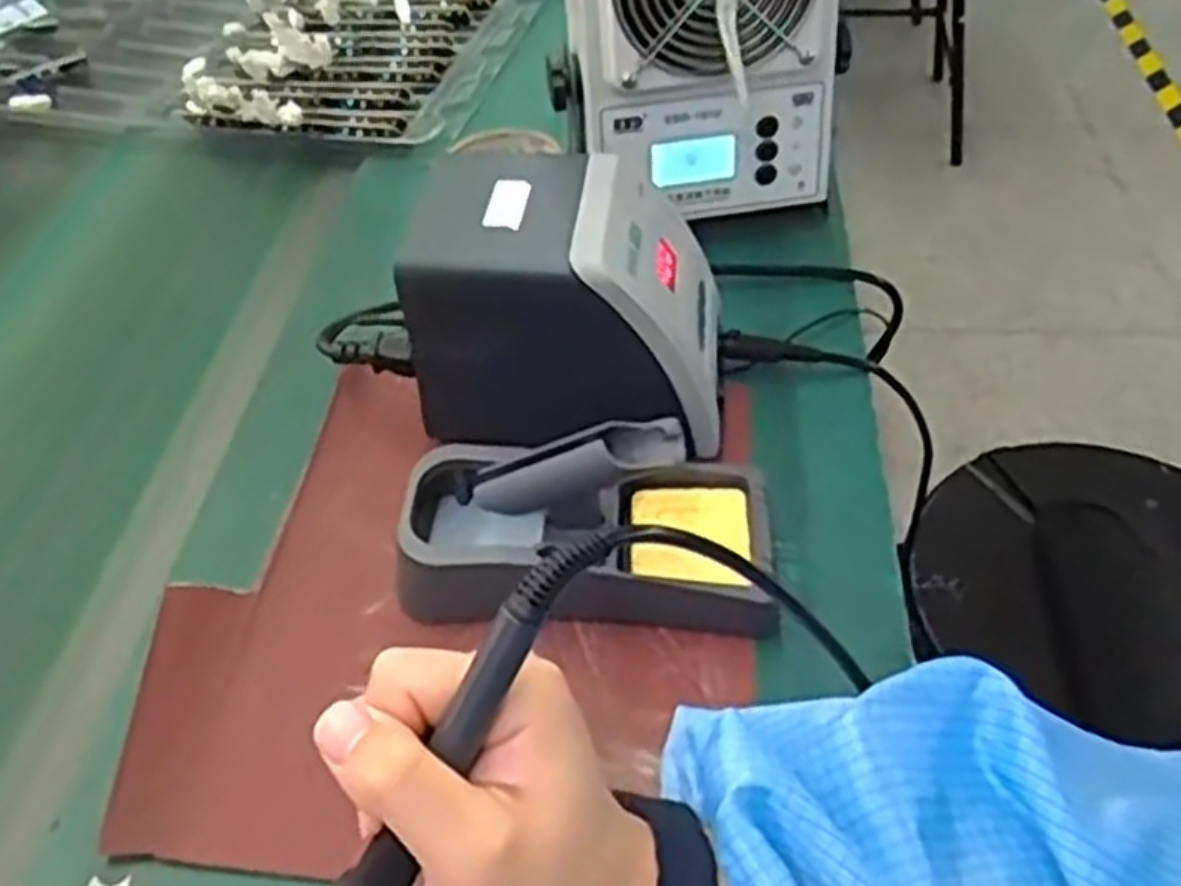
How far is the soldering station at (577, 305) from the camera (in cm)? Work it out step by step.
Edge pixels: (396, 298), (717, 298)
Actual size: about 16.4 cm
Size in the image = 717 - 396 = 321 px
Focal length: about 1050 px
Depth = focal length * actual size / size in the image = 1050 * 16.4 / 321 = 53.6 cm
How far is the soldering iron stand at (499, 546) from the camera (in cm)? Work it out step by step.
Edge pixels: (399, 517), (771, 533)
Actual size: about 16.6 cm
Size in the image = sqrt((771 - 399)^2 + (533 - 517)^2) = 372 px
Depth = focal length * actual size / size in the image = 1050 * 16.6 / 372 = 46.9 cm
